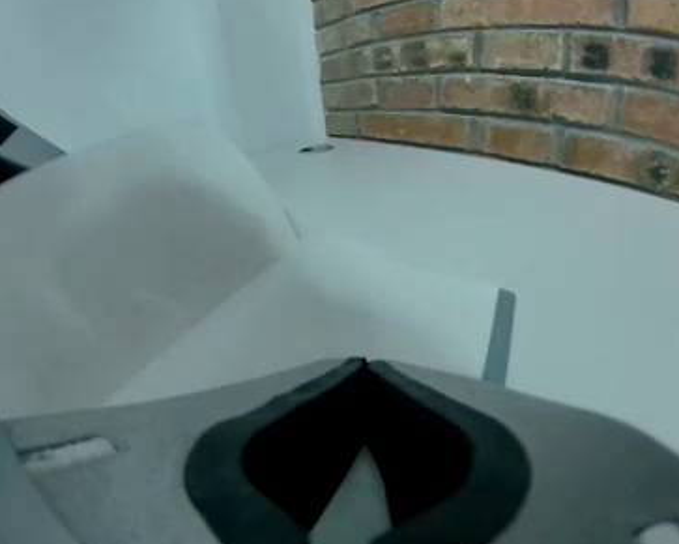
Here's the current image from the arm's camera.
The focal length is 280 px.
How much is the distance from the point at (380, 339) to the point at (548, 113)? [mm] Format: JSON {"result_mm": 348}
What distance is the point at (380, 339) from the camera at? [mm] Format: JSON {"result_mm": 144}
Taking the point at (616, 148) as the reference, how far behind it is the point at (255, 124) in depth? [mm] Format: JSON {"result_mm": 281}
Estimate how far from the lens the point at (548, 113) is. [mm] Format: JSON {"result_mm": 261}
